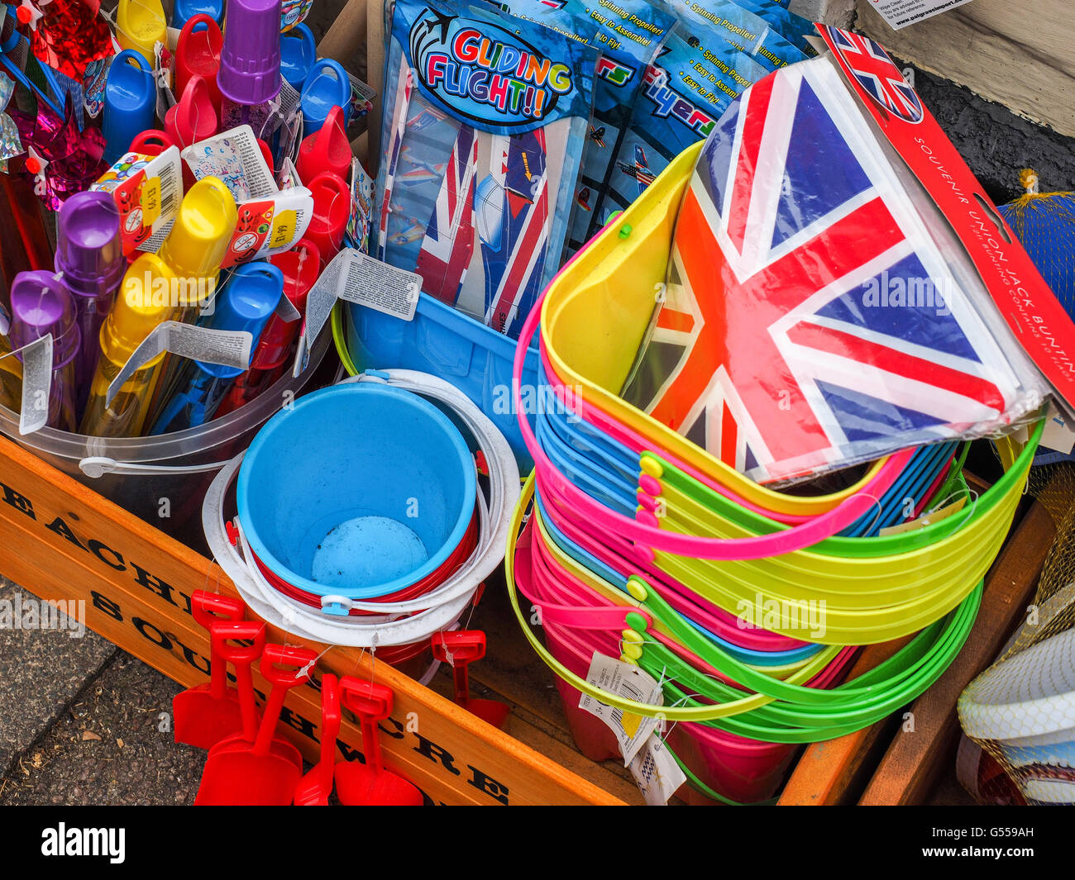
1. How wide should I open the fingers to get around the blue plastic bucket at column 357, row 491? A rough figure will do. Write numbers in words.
Fourteen centimetres.
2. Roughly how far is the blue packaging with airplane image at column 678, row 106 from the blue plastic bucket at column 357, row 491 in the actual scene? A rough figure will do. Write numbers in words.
Thirty centimetres.
